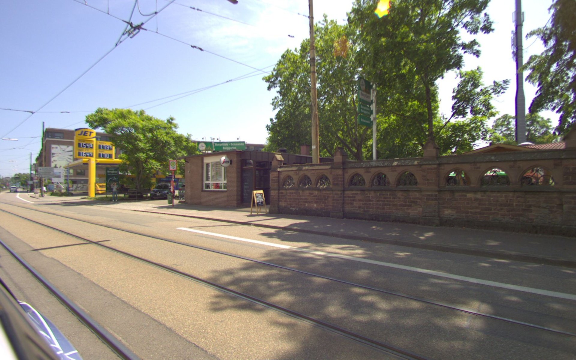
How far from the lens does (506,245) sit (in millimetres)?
7525

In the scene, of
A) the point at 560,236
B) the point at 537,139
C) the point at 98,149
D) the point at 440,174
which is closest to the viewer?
the point at 560,236

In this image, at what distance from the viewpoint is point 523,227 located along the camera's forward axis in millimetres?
8282

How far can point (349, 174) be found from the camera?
11936 millimetres

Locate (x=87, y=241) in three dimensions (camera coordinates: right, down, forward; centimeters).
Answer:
(-583, 180, 890)

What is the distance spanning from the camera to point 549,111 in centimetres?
1450

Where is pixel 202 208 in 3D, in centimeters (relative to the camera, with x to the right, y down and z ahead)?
(-551, 196, 2033)

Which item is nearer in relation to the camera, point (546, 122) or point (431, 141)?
point (431, 141)

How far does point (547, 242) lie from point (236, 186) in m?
14.2

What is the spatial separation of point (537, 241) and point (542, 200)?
1.12 metres

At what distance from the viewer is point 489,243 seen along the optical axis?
7.74 metres

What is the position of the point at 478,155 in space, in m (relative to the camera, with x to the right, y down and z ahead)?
(6.72, -0.79, 10.28)

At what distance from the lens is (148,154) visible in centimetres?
2857

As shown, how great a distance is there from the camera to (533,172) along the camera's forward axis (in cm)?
829

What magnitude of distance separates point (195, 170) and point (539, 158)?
723 inches

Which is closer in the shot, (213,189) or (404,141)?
(404,141)

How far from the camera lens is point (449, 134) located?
1263 centimetres

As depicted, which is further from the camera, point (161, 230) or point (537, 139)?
point (537, 139)

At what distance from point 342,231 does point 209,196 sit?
1187cm

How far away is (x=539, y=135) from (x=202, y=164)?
261 feet

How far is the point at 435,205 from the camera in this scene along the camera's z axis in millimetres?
9730

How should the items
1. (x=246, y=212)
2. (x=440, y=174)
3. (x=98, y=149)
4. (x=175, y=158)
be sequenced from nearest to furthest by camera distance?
1. (x=440, y=174)
2. (x=246, y=212)
3. (x=175, y=158)
4. (x=98, y=149)

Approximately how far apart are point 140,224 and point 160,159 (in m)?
17.8
